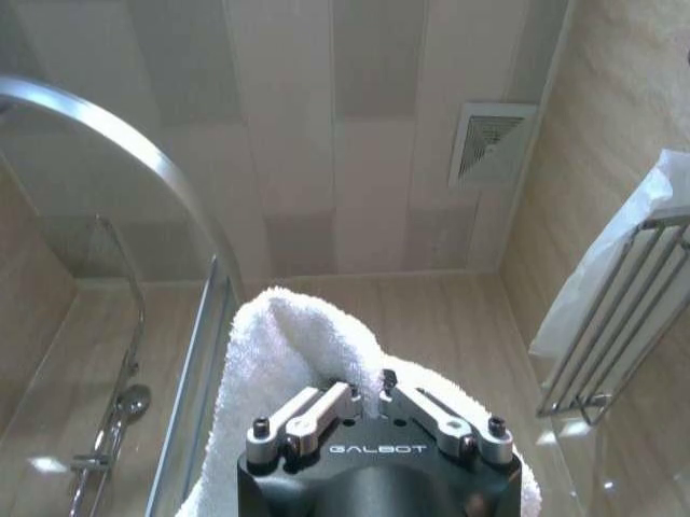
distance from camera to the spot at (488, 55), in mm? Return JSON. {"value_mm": 1114}
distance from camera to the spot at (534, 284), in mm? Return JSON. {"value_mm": 1323}
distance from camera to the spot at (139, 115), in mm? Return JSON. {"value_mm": 1167}
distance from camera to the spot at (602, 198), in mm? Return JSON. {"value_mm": 957}
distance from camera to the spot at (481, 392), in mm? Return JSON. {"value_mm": 1329}
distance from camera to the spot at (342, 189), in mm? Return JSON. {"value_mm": 1357}
